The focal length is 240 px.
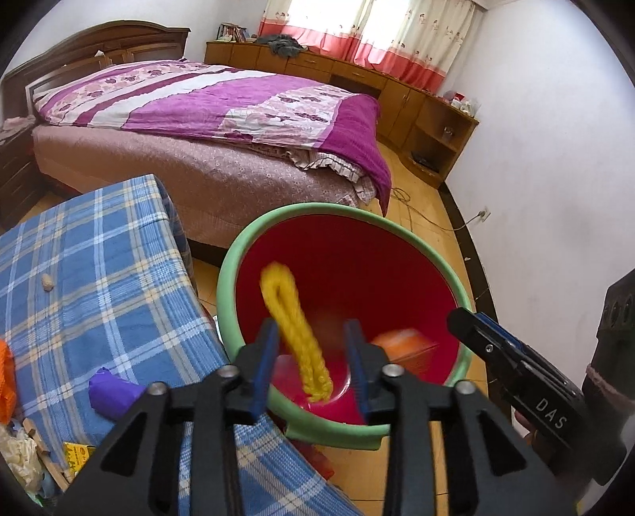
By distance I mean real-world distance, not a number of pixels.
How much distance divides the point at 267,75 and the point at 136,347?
6.576ft

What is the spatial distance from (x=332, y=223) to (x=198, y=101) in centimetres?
78.1

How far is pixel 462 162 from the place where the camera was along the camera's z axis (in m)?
1.711

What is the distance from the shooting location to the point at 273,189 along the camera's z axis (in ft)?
1.829

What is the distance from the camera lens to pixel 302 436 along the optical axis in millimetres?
144

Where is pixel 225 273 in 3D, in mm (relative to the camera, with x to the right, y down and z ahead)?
(-69, 8, 180)

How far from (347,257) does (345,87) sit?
2.744m

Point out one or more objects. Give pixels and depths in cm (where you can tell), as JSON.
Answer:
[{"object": "blue plaid cloth", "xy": [80, 278]}, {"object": "peanut", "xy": [47, 282]}, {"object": "yellow foam net", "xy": [295, 336]}, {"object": "purple scrap", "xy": [113, 393]}, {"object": "bed", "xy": [221, 131], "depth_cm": 56.1}]

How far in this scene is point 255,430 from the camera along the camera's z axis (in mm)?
138

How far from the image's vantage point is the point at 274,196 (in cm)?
56.5

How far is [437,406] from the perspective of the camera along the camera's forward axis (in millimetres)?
63

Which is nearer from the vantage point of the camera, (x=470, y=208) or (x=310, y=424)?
(x=310, y=424)

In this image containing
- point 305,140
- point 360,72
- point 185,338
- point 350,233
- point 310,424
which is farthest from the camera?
point 360,72

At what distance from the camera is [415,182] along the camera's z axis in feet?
6.557

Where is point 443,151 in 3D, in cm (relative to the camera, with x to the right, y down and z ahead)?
(127.4, -109.9, 200.1)

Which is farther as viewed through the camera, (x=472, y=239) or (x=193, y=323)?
(x=472, y=239)

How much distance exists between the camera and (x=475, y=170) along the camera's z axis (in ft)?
4.841

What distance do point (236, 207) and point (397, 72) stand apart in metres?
2.925
